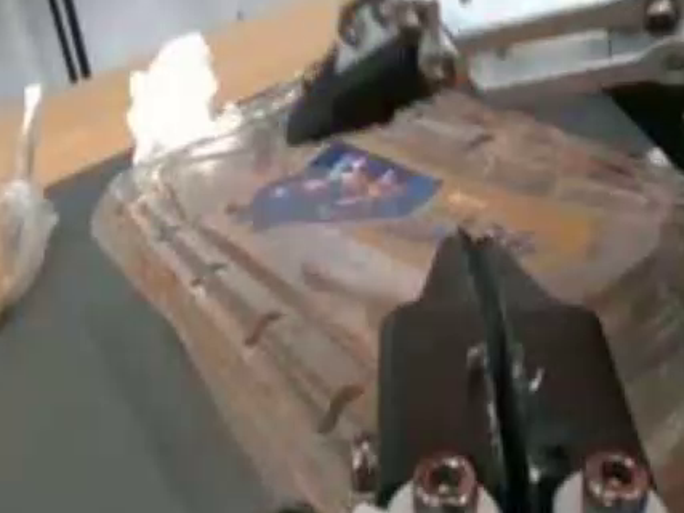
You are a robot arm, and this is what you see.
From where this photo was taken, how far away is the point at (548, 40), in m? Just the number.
0.121
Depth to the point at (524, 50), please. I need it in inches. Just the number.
4.9
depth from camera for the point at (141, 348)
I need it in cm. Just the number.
24.7
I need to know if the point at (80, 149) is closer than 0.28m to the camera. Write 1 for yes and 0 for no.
0
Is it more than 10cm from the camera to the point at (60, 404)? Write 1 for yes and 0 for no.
1
